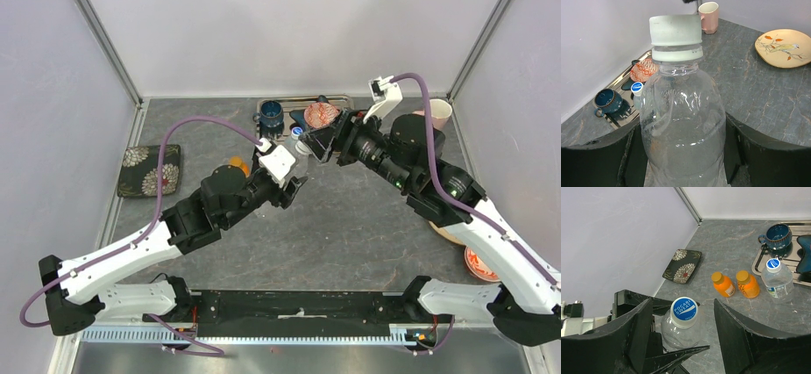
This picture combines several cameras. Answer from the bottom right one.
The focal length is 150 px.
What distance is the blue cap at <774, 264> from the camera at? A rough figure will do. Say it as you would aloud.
thirty-five centimetres
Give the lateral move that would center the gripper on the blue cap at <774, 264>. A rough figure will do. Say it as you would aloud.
twenty-one centimetres right
